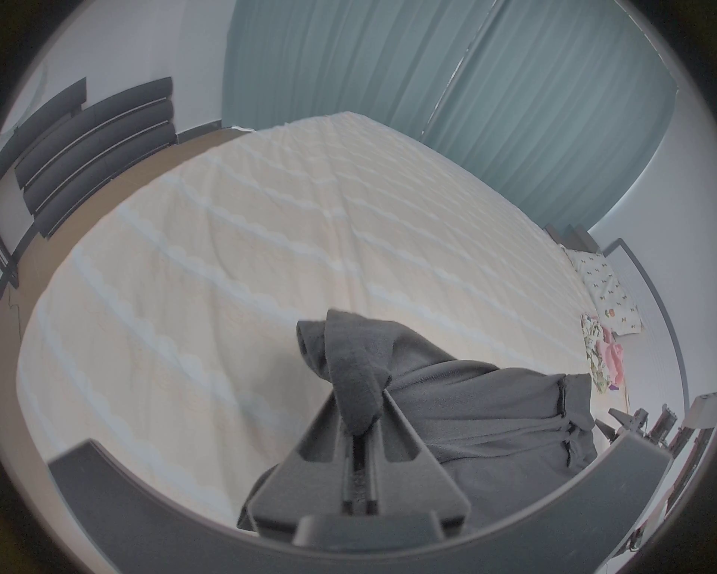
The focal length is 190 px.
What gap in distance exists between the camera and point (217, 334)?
4.91 inches

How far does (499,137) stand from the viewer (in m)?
0.875

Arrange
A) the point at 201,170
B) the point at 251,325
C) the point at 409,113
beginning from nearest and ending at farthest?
the point at 251,325
the point at 201,170
the point at 409,113

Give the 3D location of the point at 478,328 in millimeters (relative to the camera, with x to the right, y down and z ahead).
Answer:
(157, 53, 221)

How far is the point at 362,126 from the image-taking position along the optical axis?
61.9 cm

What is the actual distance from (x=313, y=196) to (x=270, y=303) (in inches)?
6.58

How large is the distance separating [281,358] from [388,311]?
0.107m

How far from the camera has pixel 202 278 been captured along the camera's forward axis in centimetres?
14.0

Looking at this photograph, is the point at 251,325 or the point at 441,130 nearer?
the point at 251,325

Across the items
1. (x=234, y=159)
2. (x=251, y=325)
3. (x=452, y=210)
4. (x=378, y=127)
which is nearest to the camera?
(x=251, y=325)

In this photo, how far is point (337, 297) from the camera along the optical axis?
0.179 meters

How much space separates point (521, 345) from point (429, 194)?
0.360m

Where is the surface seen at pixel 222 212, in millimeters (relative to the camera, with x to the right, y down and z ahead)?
(-151, -84, 182)

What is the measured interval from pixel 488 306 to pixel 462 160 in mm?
1331

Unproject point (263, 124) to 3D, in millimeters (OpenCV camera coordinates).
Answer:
(-801, -1389, 1246)

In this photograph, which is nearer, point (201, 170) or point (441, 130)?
point (201, 170)

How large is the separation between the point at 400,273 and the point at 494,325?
0.535 feet

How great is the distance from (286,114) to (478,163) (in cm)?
148.9

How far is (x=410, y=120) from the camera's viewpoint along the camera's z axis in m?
0.986

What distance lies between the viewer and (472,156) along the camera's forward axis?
40.86 inches

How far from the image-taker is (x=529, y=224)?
79.3cm

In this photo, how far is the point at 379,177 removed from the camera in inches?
14.08

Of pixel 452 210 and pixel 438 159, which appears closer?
pixel 452 210
